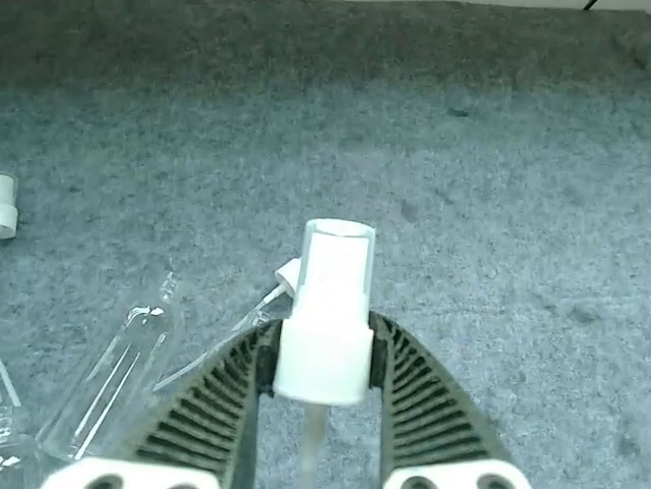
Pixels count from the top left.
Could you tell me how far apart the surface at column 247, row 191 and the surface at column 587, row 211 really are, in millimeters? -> 277 millimeters
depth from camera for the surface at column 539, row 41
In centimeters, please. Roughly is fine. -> 45 centimeters
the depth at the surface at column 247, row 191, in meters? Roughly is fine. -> 0.34 meters
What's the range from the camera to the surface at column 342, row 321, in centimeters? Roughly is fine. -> 12 centimeters
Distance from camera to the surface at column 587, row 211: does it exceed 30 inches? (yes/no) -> no
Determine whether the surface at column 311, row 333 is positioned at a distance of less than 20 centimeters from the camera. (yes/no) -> yes
